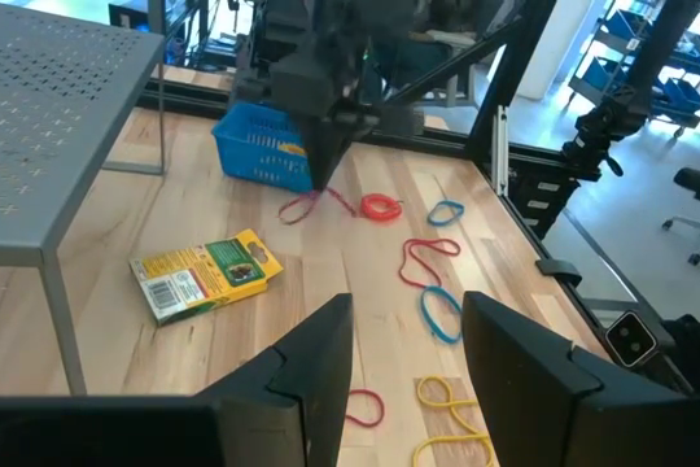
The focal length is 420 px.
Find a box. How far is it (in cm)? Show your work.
Location: (197, 278)
Edge pixels: (145, 293), (273, 256)
Apparent size = sqrt((273 - 145)^2 + (293 - 256)^2) = 133 px
Physical size: about 11.4 cm
Depth = focal length * physical size / apparent size = 420 * 11.4 / 133 = 36.0 cm
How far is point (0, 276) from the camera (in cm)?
33.0
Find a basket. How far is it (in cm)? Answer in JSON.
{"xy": [263, 149], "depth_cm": 49.3}
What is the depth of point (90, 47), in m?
0.340
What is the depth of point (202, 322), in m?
0.346
